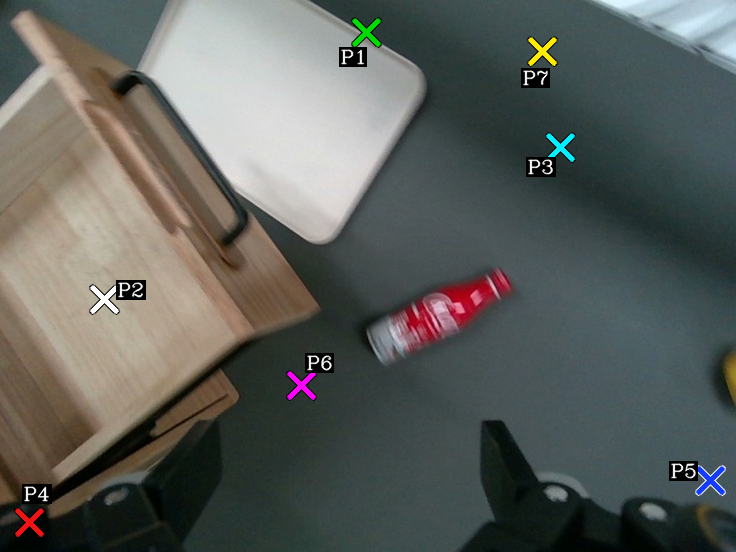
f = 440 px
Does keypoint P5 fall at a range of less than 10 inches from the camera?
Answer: No.
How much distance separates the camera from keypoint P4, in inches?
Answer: 3.6 inches.
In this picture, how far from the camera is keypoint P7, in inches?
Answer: 21.0 inches.
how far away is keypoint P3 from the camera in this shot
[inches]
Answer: 21.3 inches.
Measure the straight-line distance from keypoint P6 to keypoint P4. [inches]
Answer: 22.1 inches.
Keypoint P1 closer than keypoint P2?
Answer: No.
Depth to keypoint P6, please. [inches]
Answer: 25.2 inches.
